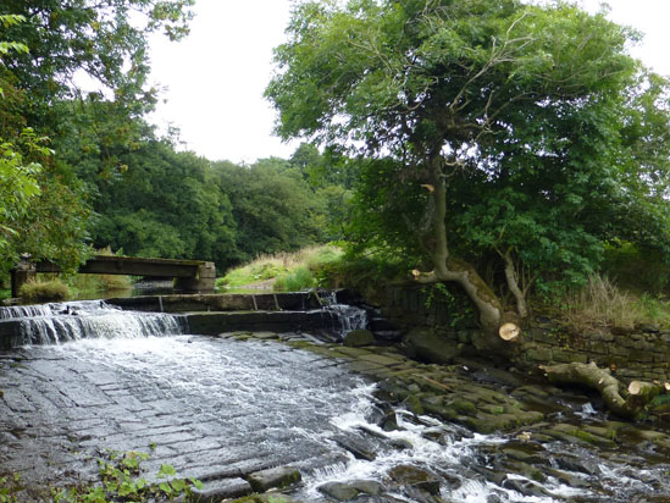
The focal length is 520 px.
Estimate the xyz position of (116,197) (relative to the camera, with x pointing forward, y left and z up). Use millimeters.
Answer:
(30919, 13389, 3319)

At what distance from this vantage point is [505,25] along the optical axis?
8.71 meters

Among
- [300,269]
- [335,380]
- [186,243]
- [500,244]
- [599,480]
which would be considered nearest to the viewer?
[599,480]

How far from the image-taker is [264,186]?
121 ft

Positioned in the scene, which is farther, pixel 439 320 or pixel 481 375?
pixel 439 320

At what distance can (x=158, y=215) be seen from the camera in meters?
31.6

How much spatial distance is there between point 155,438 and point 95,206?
27.3 metres

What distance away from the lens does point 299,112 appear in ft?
31.7

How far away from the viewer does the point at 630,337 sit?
839cm

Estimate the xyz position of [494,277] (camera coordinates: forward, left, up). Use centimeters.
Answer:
(1067, -314, -53)

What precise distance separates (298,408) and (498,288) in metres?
5.51

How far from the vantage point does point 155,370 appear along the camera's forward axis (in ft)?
25.3

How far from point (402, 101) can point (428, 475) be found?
6079 millimetres

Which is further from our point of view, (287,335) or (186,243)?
(186,243)

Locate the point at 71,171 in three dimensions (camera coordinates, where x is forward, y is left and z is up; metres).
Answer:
(8.72, 4.58, 1.39)

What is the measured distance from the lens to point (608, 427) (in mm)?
6873

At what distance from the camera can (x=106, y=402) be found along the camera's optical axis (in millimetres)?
6024

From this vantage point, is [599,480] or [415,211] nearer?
[599,480]

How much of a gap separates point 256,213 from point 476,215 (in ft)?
91.2

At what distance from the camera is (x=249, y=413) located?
6.18 meters

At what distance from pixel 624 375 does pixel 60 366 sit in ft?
28.0

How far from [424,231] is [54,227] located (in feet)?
21.0

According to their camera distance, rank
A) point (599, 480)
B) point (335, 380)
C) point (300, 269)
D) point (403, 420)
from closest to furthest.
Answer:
point (599, 480)
point (403, 420)
point (335, 380)
point (300, 269)
